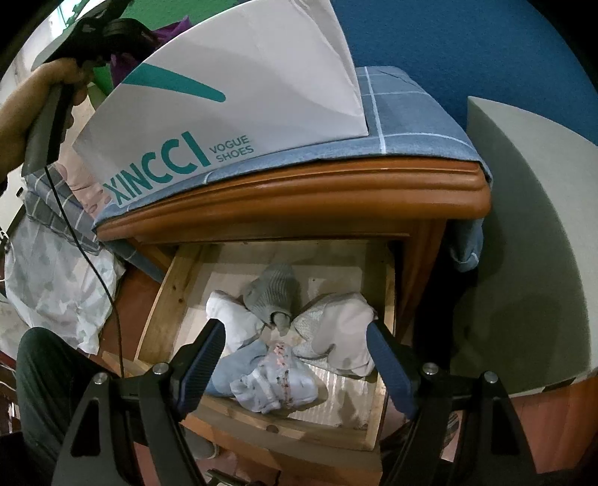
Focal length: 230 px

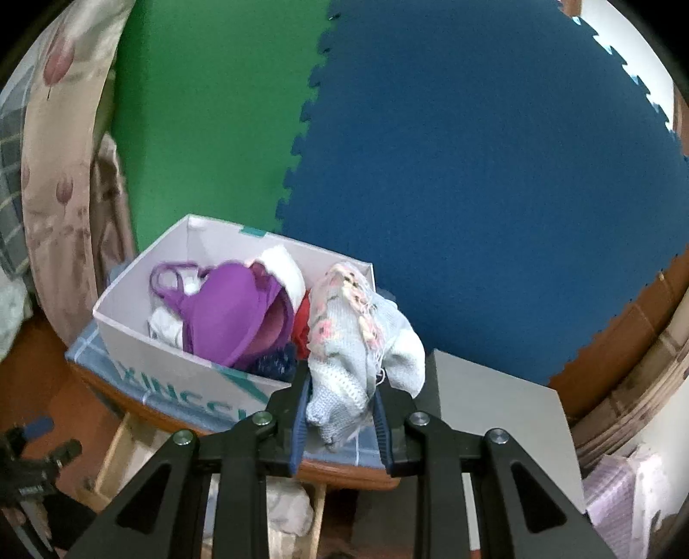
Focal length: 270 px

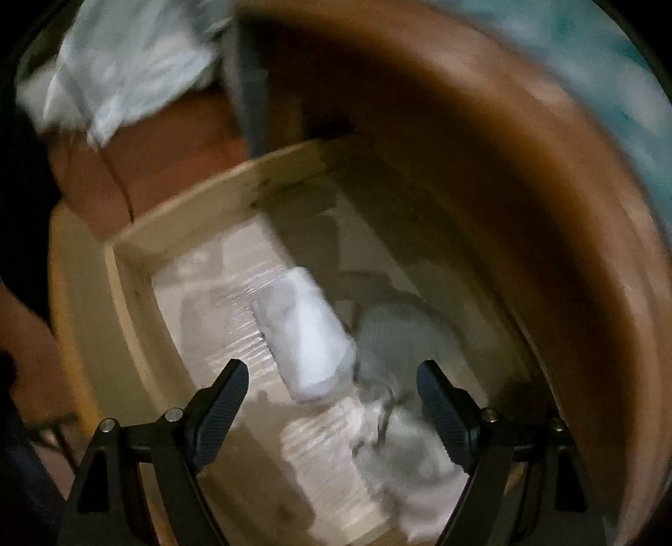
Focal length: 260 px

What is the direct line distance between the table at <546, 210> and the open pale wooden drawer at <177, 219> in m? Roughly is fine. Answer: 0.24 metres
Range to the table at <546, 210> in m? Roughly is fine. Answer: 0.05 metres
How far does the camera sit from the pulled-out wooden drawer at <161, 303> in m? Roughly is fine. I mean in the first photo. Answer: 0.34 metres
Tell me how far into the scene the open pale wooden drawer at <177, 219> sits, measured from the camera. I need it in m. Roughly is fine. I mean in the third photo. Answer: 0.19 metres
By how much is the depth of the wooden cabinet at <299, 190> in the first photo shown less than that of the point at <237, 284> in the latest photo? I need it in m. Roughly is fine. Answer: 0.10 metres
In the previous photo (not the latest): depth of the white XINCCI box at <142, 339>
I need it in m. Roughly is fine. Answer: 0.18 metres
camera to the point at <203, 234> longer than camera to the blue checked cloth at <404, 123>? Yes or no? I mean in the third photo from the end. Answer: yes
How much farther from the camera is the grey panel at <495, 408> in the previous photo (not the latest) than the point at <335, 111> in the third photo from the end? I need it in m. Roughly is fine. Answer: 0.31 metres
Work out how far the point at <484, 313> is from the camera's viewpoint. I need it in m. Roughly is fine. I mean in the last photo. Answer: 0.26 metres
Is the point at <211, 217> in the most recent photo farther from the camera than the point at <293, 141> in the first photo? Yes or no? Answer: yes
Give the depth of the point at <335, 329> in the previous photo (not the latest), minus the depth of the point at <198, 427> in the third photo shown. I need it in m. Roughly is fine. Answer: 0.04 metres
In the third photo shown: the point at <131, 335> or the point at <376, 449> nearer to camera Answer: the point at <131, 335>
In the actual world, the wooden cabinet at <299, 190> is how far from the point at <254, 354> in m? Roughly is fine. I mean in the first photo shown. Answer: 0.22 metres
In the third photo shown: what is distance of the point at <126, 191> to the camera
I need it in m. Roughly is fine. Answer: 0.52 metres
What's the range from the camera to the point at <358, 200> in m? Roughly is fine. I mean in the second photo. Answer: 0.51 metres
